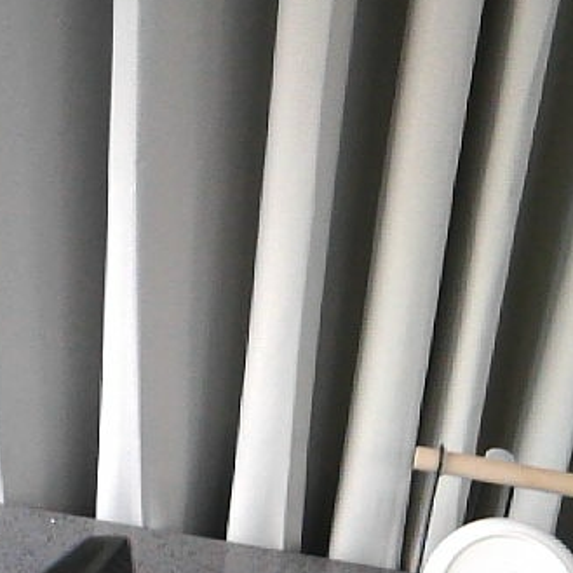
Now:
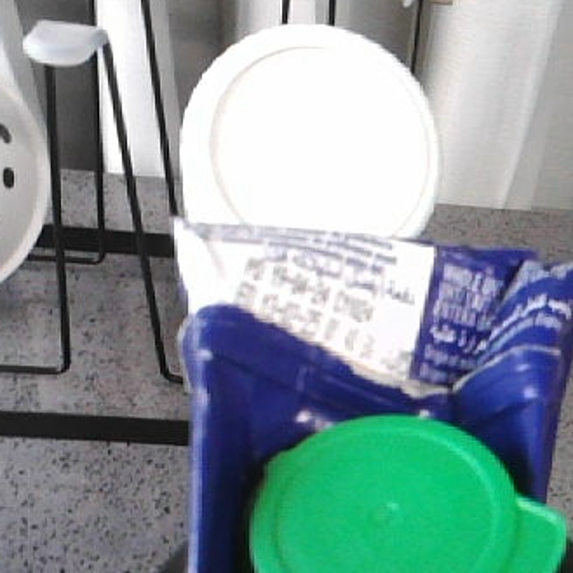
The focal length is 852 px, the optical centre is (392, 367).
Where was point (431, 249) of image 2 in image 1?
moved
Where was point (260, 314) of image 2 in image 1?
moved
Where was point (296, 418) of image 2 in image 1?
moved
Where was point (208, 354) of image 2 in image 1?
moved
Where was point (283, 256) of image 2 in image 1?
moved
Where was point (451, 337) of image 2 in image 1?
moved
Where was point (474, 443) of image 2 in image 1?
moved
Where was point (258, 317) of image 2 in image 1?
moved
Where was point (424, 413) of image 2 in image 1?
moved
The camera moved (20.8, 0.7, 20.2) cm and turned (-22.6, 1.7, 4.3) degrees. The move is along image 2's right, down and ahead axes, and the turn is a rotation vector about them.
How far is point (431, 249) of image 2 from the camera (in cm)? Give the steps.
In image 1: it moved, so can't triangulate
Depth ≈ 10.0 cm
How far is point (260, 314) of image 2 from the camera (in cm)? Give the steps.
In image 1: it moved, so can't triangulate
Depth ≈ 9.5 cm
